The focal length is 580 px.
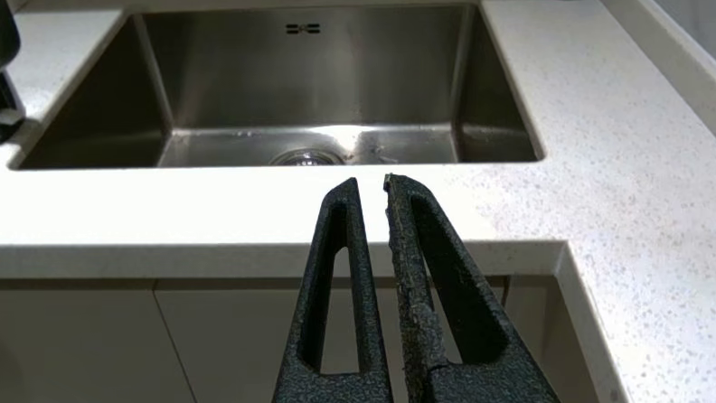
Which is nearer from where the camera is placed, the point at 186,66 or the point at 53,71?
the point at 53,71

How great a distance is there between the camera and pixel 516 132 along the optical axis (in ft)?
2.08

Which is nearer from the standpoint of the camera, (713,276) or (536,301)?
(713,276)

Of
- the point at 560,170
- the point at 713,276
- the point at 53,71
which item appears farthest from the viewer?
the point at 53,71

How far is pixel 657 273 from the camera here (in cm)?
43.0

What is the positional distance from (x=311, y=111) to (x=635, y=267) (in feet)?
2.03

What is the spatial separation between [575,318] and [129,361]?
1.428ft

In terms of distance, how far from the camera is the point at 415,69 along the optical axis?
901 mm

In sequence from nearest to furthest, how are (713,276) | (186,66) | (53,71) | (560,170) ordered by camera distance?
(713,276)
(560,170)
(53,71)
(186,66)

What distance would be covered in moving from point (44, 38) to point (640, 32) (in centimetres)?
75.0

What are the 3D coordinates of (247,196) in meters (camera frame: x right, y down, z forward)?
(-0.097, -0.004, 0.505)

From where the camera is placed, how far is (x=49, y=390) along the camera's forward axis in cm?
62.9

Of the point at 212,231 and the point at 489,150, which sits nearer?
the point at 212,231

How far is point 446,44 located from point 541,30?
0.17 m

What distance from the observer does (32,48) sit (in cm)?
73.4

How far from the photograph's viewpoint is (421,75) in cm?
90.8

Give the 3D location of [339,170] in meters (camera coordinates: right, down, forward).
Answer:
(-0.018, -0.028, 0.535)

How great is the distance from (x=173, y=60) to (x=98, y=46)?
14.7 centimetres

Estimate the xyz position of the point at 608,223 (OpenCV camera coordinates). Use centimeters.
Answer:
(19.9, 1.8, 47.1)

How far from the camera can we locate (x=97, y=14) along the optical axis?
822 millimetres

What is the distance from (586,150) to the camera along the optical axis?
1.785ft

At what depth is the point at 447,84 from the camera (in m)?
0.92

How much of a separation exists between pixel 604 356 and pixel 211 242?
0.978ft
